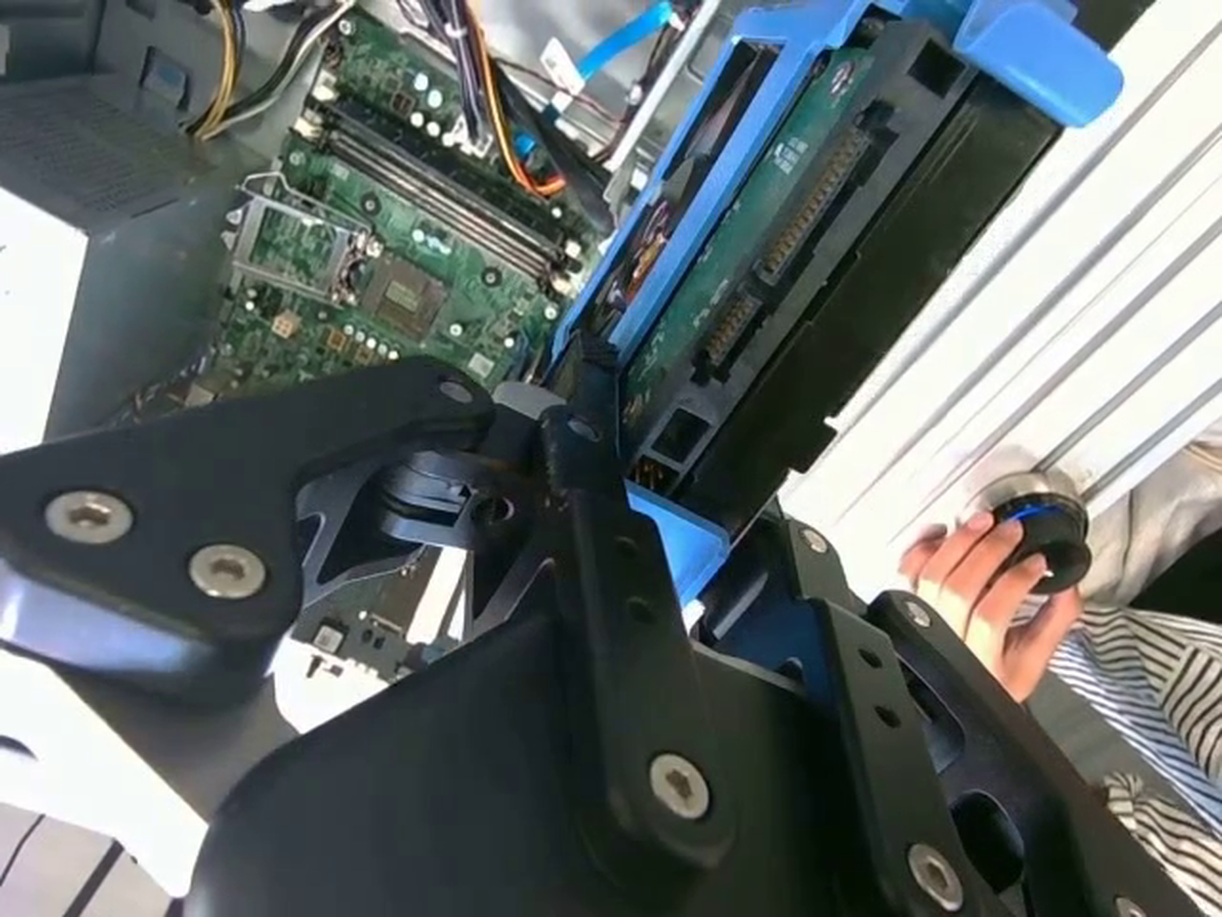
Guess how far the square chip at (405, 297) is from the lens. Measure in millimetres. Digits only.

435

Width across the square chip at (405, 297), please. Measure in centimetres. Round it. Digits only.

4

